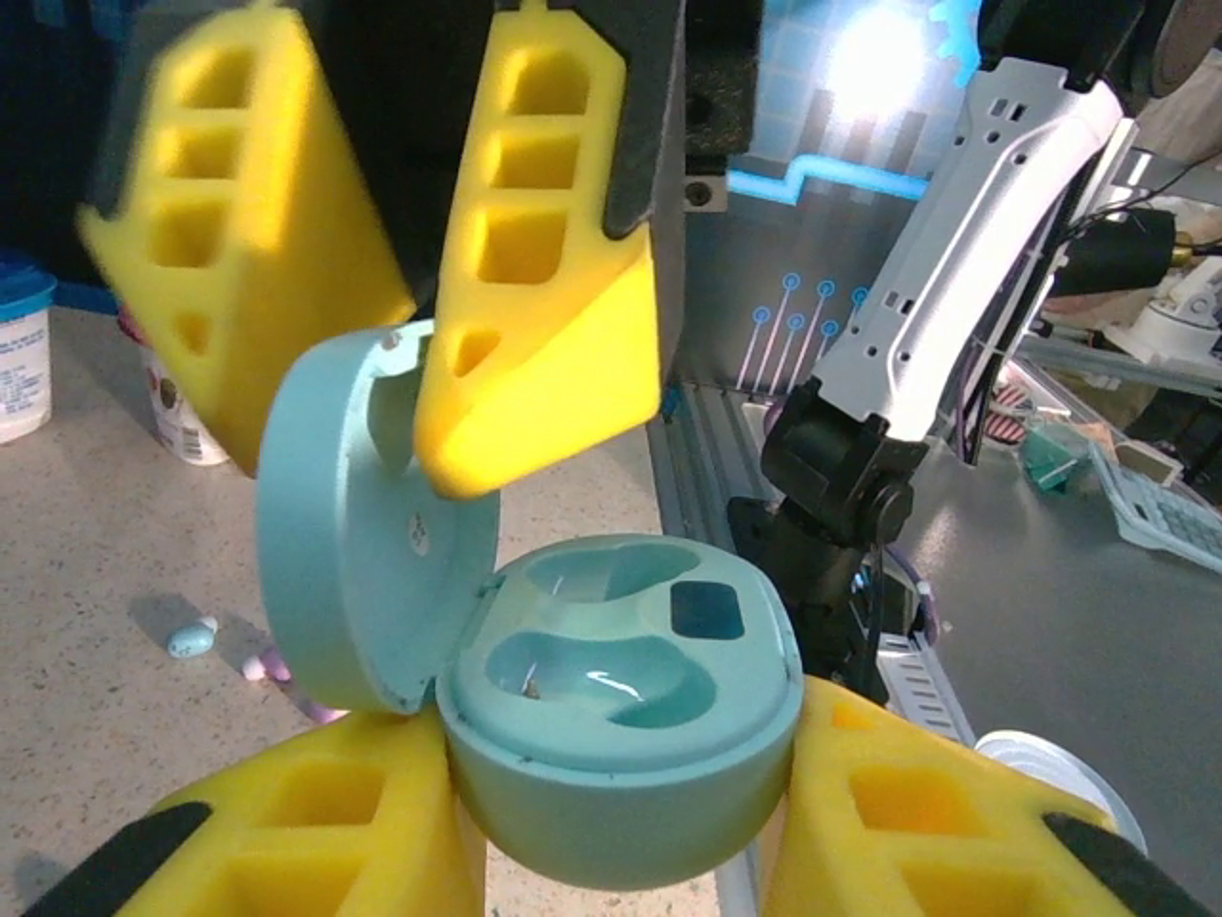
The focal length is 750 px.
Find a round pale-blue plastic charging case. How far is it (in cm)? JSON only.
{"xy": [629, 755], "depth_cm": 6.5}
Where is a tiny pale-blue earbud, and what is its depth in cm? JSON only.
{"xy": [189, 637], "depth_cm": 37.1}
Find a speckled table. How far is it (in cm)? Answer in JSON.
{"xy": [75, 574], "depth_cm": 40.4}
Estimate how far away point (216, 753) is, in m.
0.335
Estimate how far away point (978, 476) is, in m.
0.742
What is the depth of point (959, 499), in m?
0.692
